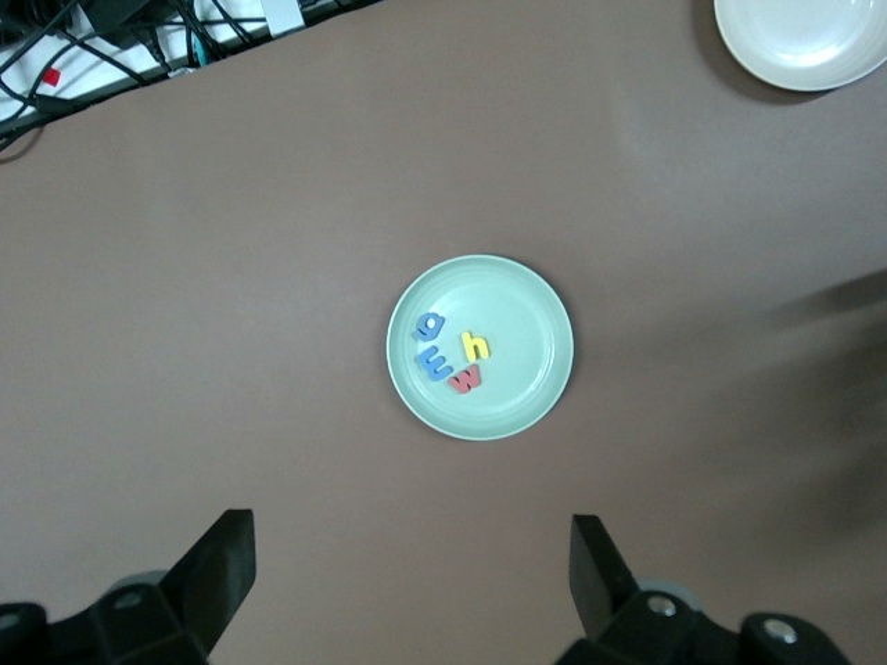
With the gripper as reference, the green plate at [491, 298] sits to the right.
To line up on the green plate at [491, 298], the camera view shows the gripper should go up.
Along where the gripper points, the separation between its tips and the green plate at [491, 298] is 17.0 inches.
